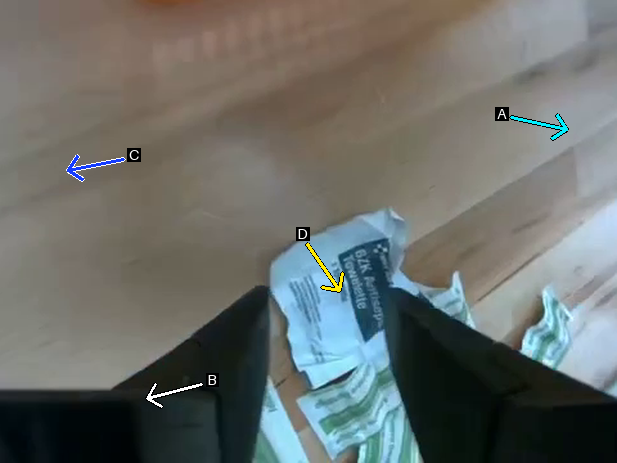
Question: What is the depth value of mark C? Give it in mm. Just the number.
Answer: 101

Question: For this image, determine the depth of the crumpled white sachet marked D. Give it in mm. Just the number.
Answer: 147

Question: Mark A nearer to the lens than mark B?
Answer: no

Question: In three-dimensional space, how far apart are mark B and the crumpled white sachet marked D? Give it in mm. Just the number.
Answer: 115

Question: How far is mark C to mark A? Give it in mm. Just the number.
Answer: 208

